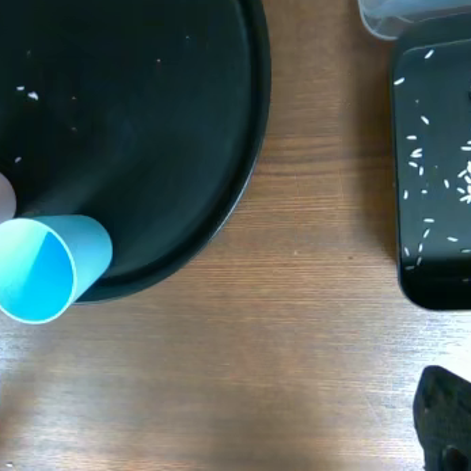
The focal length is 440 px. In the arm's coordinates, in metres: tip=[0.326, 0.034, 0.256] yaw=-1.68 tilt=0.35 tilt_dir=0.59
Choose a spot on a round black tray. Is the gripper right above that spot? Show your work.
Round black tray: at (140, 57)
Going straight down, the gripper lands at: (281, 217)
Offset right in the picture ≈ -0.113 m
Offset up in the picture ≈ 0.124 m
Picture right, in the arm's axes = (cos(yaw), sin(yaw)) = (cos(-1.68), sin(-1.68)) = (-0.109, -0.994)
Picture up, in the arm's axes = (-sin(yaw), cos(yaw)) = (0.994, -0.109)
Move = offset right × picture right + offset up × picture up = -0.113 × (-0.109, -0.994) + 0.124 × (0.994, -0.109) = (0.136, 0.099) m
New position = tip + move = (0.326, 0.034) + (0.136, 0.099) = (0.462, 0.133) m
Distance to move = √(0.136² + 0.099²) = 0.168 m
Lined up (within 0.02 m)? 0.168 ≥ 0.02, so no
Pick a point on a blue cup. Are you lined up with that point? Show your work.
Blue cup: at (46, 253)
Going straight down, the gripper lands at: (281, 217)
Offset right in the picture ≈ -0.191 m
Offset up in the picture ≈ -0.034 m
Picture right, in the arm's axes = (cos(yaw), sin(yaw)) = (cos(-1.68), sin(-1.68)) = (-0.109, -0.994)
Picture up, in the arm's axes = (-sin(yaw), cos(yaw)) = (0.994, -0.109)
Move = offset right × picture right + offset up × picture up = -0.191 × (-0.109, -0.994) + (-0.034) × (0.994, -0.109) = (-0.013, 0.194) m
New position = tip + move = (0.326, 0.034) + (-0.013, 0.194) = (0.313, 0.228) m
Distance to move = √((-0.013)² + 0.194²) = 0.194 m
Lined up (within 0.02 m)? 0.194 ≥ 0.02, so no
